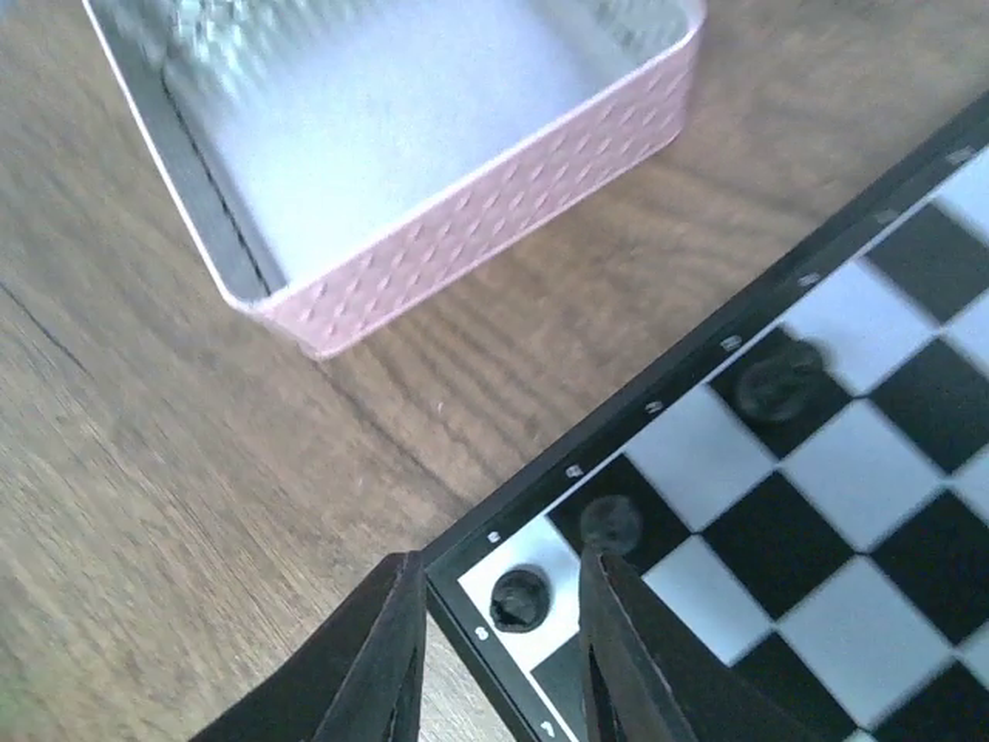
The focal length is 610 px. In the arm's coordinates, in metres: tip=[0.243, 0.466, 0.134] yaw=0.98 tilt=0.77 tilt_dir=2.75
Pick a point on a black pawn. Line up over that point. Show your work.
Black pawn: at (519, 595)
Going straight down, the gripper lands at: (555, 578)
Offset right in the picture ≈ -0.010 m
Offset up in the picture ≈ -0.004 m
Picture right, in the arm's axes = (cos(yaw), sin(yaw)) = (cos(0.98), sin(0.98)) = (0.557, 0.830)
Picture up, in the arm's axes = (-sin(yaw), cos(yaw)) = (-0.830, 0.557)
Move = offset right × picture right + offset up × picture up = -0.010 × (0.557, 0.830) + (-0.004) × (-0.830, 0.557) = (-0.002, -0.011) m
New position = tip + move = (0.243, 0.466) + (-0.002, -0.011) = (0.241, 0.455) m
Distance to move = √((-0.002)² + (-0.011)²) = 0.011 m
Lined up to begin with (within 0.02 m)? 0.011 < 0.02, so yes
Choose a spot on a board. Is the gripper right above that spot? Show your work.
Board: at (815, 541)
Going straight down, the gripper lands at: (555, 578)
Offset right in the picture ≈ 0.073 m
Offset up in the picture ≈ 0.011 m
Picture right, in the arm's axes = (cos(yaw), sin(yaw)) = (cos(0.98), sin(0.98)) = (0.557, 0.830)
Picture up, in the arm's axes = (-sin(yaw), cos(yaw)) = (-0.830, 0.557)
Move = offset right × picture right + offset up × picture up = 0.073 × (0.557, 0.830) + 0.011 × (-0.830, 0.557) = (0.032, 0.067) m
New position = tip + move = (0.243, 0.466) + (0.032, 0.067) = (0.275, 0.533) m
Distance to move = √(0.032² + 0.067²) = 0.074 m
Lined up (within 0.02 m)? 0.074 ≥ 0.02, so no
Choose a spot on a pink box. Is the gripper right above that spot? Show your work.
Pink box: at (351, 150)
Going straight down, the gripper lands at: (555, 578)
Offset right in the picture ≈ -0.081 m
Offset up in the picture ≈ 0.165 m
Picture right, in the arm's axes = (cos(yaw), sin(yaw)) = (cos(0.98), sin(0.98)) = (0.557, 0.830)
Picture up, in the arm's axes = (-sin(yaw), cos(yaw)) = (-0.830, 0.557)
Move = offset right × picture right + offset up × picture up = -0.081 × (0.557, 0.830) + 0.165 × (-0.830, 0.557) = (-0.182, 0.025) m
New position = tip + move = (0.243, 0.466) + (-0.182, 0.025) = (0.061, 0.491) m
Distance to move = √((-0.182)² + 0.025²) = 0.184 m
Lined up (within 0.02 m)? 0.184 ≥ 0.02, so no
